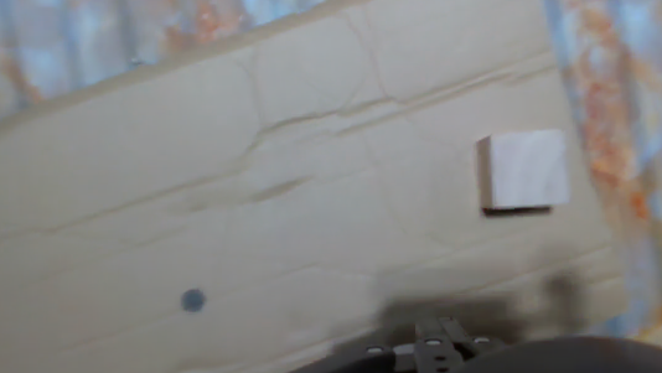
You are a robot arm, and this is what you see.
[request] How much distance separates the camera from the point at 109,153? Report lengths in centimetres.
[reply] 43.0cm.
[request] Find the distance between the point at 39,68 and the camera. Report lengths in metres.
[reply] 0.440m.
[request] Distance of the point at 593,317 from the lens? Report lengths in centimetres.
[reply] 41.4cm.
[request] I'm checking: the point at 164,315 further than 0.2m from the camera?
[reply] Yes.
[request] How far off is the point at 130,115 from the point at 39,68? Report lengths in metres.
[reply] 0.082m.
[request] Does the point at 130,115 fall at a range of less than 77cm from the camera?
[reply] Yes.
